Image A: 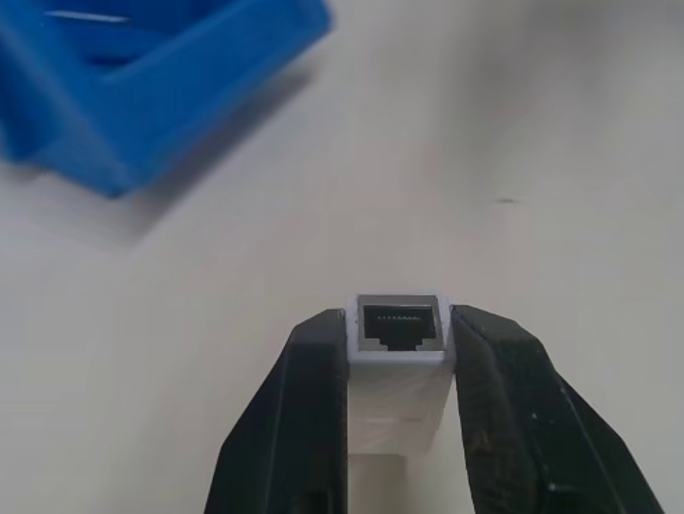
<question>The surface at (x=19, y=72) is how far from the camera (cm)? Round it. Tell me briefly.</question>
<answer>Roughly 15 cm.</answer>
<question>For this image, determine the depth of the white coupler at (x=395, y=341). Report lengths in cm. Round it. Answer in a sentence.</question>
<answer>It's 9 cm away.</answer>
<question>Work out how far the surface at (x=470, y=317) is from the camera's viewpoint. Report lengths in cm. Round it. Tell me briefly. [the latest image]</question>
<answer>Approximately 9 cm.</answer>
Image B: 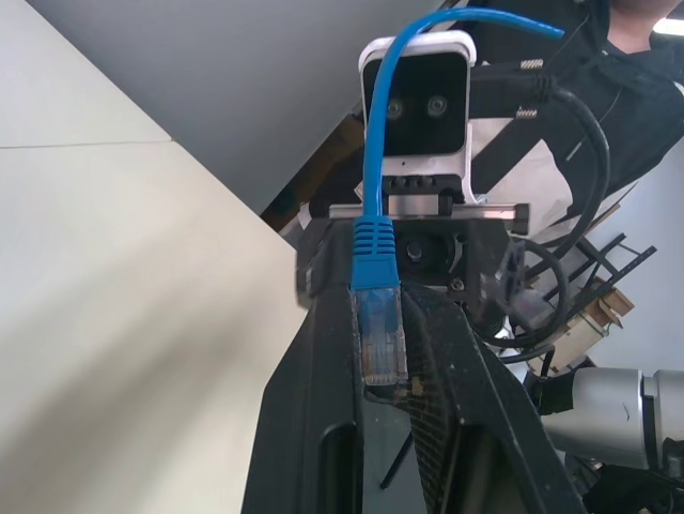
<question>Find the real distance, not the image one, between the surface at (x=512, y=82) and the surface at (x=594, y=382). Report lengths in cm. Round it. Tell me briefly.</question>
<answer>Estimated: 26 cm.</answer>
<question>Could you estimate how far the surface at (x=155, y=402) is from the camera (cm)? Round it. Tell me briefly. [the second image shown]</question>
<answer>Around 27 cm.</answer>
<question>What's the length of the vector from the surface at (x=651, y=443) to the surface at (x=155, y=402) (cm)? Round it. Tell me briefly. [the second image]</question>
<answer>Around 34 cm.</answer>
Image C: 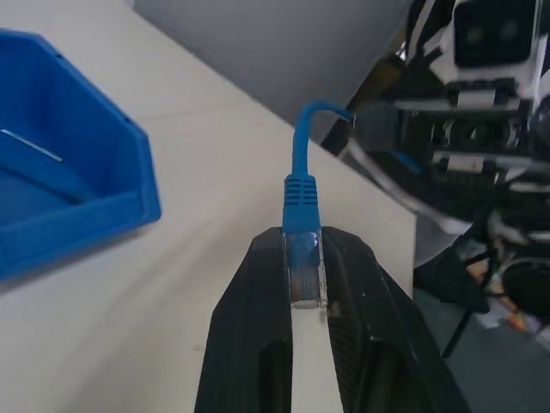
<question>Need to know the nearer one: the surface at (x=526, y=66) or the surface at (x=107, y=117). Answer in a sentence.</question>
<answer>Pretty sure it's the surface at (x=526, y=66).</answer>
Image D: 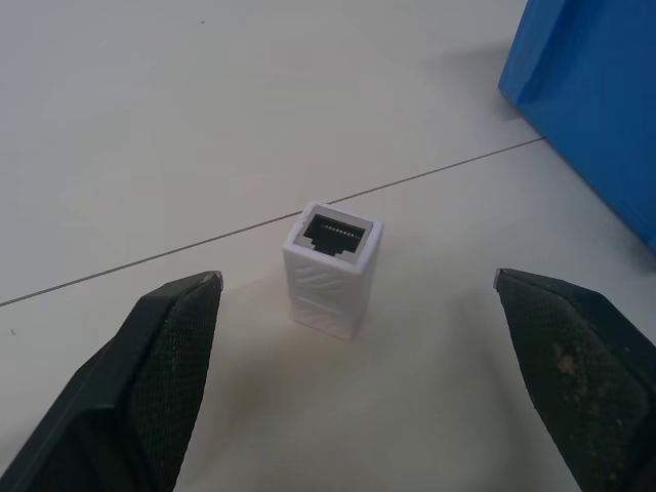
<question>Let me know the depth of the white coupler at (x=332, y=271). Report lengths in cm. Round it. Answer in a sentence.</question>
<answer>It's roughly 10 cm from the lens.</answer>
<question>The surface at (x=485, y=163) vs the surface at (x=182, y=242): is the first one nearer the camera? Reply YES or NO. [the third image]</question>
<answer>YES</answer>
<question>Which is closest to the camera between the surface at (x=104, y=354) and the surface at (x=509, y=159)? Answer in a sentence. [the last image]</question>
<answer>The surface at (x=104, y=354) is the nearer one.</answer>
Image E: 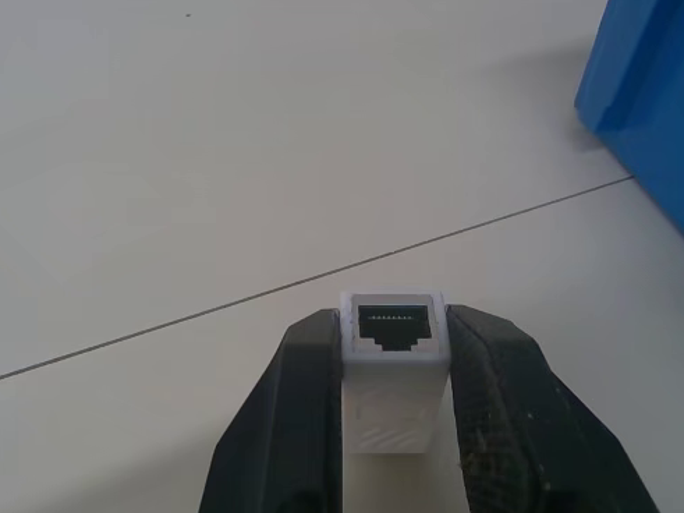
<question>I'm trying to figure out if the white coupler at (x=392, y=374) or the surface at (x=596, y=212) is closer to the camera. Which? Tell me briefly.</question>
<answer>Should be the white coupler at (x=392, y=374).</answer>
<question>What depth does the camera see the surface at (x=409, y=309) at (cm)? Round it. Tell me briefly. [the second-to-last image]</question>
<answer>12 cm or so.</answer>
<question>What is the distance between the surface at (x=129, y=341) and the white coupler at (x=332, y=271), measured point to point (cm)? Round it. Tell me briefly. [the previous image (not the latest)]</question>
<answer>Around 5 cm.</answer>
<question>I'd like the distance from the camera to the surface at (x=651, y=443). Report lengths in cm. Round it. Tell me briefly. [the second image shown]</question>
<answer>Roughly 29 cm.</answer>
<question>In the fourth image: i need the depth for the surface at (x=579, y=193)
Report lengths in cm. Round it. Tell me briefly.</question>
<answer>16 cm or so.</answer>
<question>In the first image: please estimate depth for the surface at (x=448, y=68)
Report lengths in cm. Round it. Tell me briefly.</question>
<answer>Estimated at 26 cm.</answer>
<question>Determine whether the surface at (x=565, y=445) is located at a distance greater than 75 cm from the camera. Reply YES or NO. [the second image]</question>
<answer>NO</answer>
